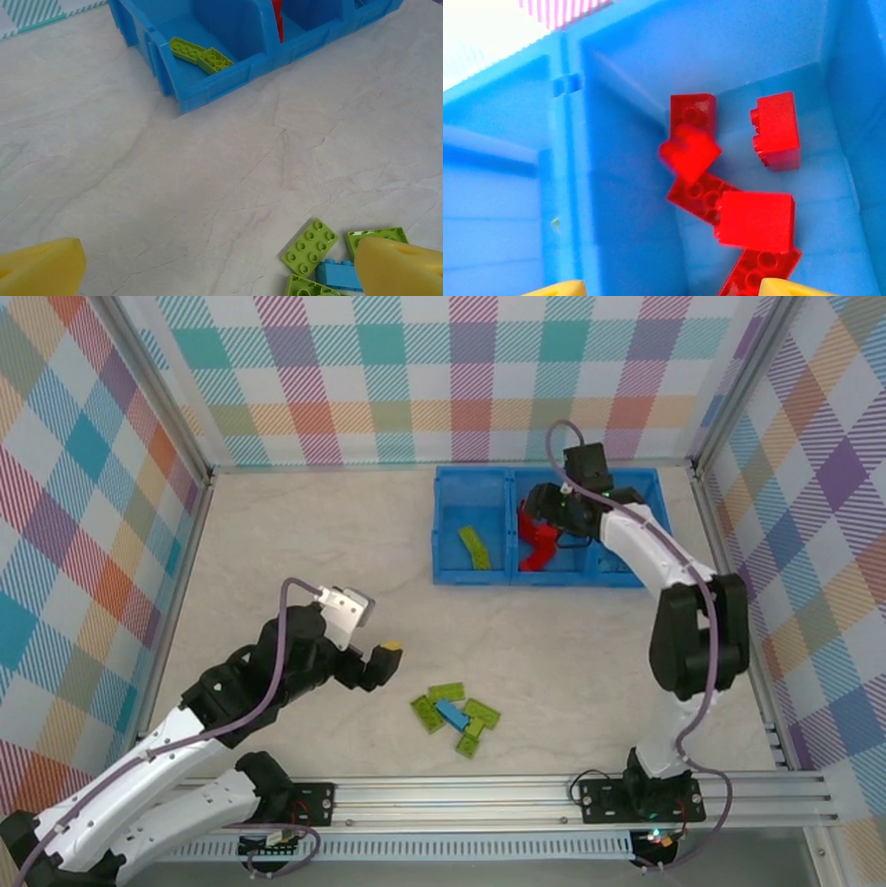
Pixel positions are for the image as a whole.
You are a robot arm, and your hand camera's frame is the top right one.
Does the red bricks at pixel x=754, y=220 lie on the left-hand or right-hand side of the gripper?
right
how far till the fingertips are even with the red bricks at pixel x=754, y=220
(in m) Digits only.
0.07
